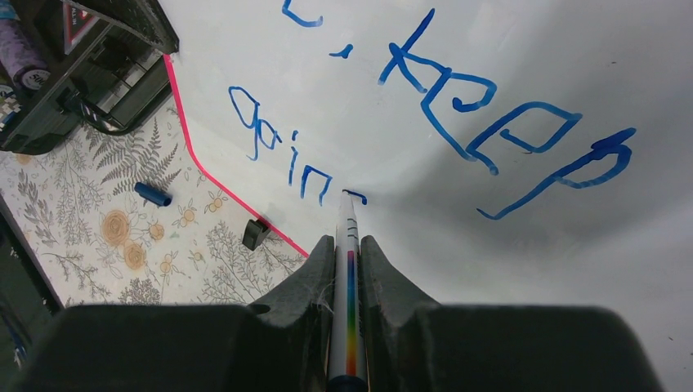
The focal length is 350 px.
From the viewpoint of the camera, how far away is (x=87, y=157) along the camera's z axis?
15.89 inches

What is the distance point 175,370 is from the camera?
0.100 feet

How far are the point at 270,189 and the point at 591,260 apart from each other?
20.0 centimetres

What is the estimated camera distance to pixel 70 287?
400 mm

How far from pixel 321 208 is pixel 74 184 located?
1.147 feet

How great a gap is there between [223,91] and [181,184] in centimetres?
18.4

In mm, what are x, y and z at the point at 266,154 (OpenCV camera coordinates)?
(-54, -30, 231)

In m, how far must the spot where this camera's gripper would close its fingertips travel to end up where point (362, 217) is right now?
0.059

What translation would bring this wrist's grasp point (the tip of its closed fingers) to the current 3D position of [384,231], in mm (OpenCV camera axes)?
(21, 0, 53)

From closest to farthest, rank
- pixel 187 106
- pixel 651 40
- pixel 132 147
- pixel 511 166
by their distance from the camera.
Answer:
pixel 651 40, pixel 511 166, pixel 187 106, pixel 132 147

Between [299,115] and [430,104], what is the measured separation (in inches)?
3.05

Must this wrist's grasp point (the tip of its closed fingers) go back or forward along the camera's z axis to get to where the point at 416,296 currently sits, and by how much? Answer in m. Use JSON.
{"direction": "back", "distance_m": 0.064}

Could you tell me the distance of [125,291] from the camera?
0.378m

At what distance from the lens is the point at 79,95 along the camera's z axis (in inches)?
13.98

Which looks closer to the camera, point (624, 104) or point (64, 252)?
point (624, 104)

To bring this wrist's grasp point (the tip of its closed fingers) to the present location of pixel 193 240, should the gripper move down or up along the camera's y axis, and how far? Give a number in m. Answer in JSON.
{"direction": "down", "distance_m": 0.023}

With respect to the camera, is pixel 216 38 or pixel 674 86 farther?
pixel 216 38

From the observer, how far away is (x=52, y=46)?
359 mm

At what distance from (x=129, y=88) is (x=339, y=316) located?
1.269 ft

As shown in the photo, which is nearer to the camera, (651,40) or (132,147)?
(651,40)

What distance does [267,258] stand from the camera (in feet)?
1.096

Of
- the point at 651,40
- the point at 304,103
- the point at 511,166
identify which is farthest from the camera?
the point at 304,103

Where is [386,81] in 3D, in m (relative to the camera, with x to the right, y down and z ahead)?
(0.015, -0.047, 0.139)

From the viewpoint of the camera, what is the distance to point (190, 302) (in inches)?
13.97

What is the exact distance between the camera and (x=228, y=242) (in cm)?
34.6

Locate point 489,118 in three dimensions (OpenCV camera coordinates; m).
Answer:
(0.049, -0.028, 0.123)

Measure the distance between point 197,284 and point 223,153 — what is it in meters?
0.156
